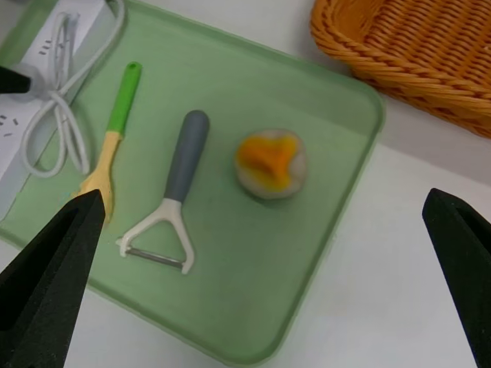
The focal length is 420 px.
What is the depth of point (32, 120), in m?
0.372
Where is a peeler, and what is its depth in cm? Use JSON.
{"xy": [195, 122], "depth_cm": 36.8}
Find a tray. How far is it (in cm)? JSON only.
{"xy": [224, 306], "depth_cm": 34.7}
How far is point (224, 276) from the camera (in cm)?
35.3
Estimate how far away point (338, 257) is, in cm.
34.7
